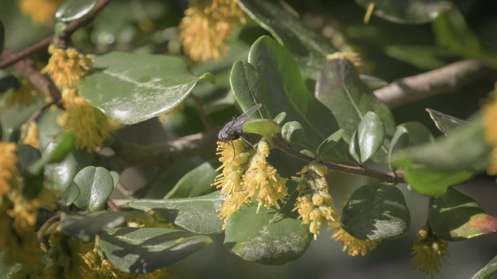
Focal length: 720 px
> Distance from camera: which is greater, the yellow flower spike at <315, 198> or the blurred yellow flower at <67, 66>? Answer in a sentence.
Of the two, the yellow flower spike at <315, 198> and the blurred yellow flower at <67, 66>, the farther is the blurred yellow flower.
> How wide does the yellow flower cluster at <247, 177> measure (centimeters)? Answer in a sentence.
The width of the yellow flower cluster at <247, 177> is 1.4 centimeters.
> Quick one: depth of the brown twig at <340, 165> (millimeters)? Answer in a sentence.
The camera is separated from the brown twig at <340, 165> by 131 millimeters.
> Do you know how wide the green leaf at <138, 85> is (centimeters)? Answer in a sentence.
The real width of the green leaf at <138, 85> is roughly 1.4 centimeters.
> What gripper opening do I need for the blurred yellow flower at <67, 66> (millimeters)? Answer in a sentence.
For the blurred yellow flower at <67, 66>, the width is 10 millimeters.
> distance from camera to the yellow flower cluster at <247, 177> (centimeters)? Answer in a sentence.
In this image, the depth of the yellow flower cluster at <247, 177> is roughly 12.5 centimeters.
